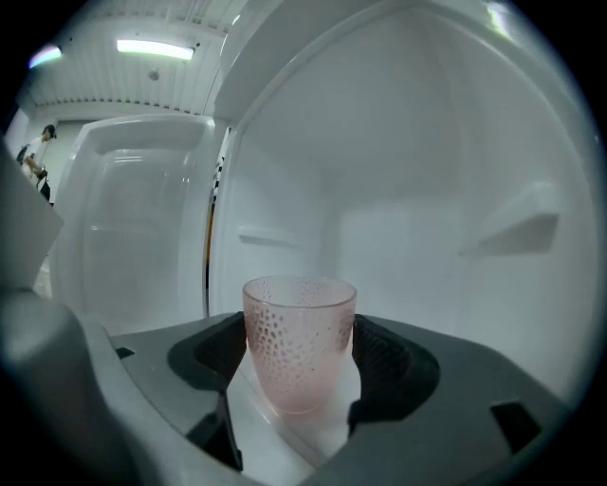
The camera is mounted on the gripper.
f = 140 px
Question: What's the range from the camera to the surface at (339, 332)?
Answer: 70 mm

Question: What distance is the surface at (253, 211) from the camera at?
Answer: 176 mm

Question: Order the surface at (251, 323) and the surface at (265, 122) by distance to the camera: which is closest?
Answer: The surface at (251, 323)

Question: Could you estimate how far the surface at (393, 159) is from the camera?
Answer: 160 mm

Question: what is distance of the surface at (270, 192) to the camera
Answer: 193 mm

Question: Estimate how far from the lens the surface at (279, 158) is.
Answer: 197 mm

